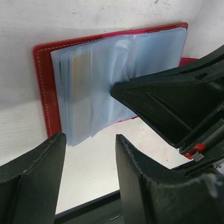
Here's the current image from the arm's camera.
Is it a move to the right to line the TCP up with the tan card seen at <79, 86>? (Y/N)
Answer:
N.
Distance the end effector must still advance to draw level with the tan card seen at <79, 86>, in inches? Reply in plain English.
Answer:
That'd be 2.0 inches.
